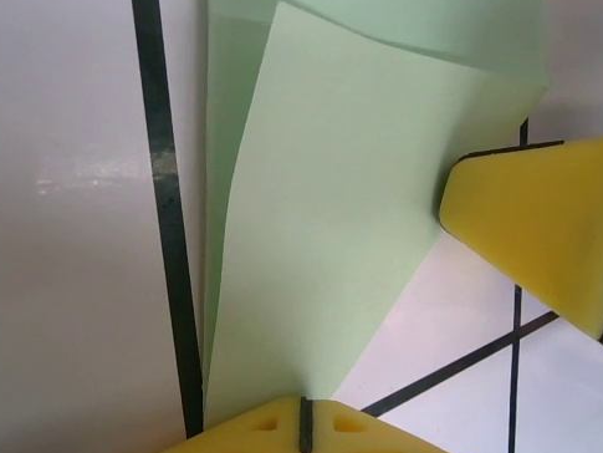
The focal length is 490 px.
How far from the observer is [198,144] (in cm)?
7.6

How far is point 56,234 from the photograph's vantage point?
6.5 centimetres

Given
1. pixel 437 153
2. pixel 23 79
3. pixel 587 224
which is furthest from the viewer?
pixel 437 153

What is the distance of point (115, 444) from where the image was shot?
7.3cm

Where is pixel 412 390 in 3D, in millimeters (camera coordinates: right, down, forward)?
(26, 39, 116)

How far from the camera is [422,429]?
0.120 metres

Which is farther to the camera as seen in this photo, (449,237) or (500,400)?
(500,400)

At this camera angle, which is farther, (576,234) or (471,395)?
(471,395)

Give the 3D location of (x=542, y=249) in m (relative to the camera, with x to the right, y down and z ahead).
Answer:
(0.043, 0.004, 0.088)

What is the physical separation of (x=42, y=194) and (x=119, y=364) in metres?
0.027

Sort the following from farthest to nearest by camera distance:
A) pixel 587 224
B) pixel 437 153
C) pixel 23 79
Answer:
pixel 437 153
pixel 587 224
pixel 23 79

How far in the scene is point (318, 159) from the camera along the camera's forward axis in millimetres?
89

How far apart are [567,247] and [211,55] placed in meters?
0.067

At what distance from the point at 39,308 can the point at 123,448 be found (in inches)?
1.03

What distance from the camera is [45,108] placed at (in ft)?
0.207

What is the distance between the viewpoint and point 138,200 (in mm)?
72

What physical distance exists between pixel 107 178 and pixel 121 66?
0.051ft

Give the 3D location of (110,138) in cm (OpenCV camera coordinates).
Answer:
(-2.6, -1.2, 6.8)

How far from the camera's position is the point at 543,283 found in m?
0.087

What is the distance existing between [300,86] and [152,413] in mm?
59

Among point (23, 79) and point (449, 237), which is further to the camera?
point (449, 237)

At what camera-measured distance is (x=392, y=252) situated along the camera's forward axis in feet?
0.343
